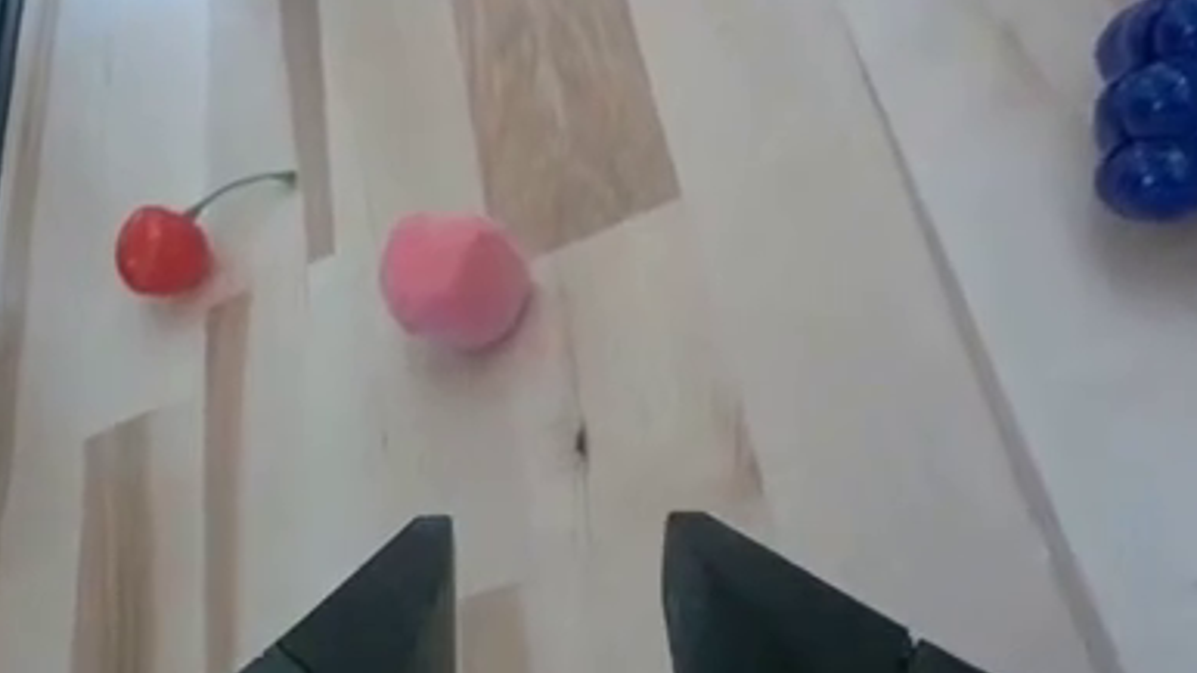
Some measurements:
For the small pink fruit at <451, 262>, is its width over 0.5 inches?

Yes

Let me know the depth of the small pink fruit at <451, 262>. Use inches. A rough figure will do.

8 inches

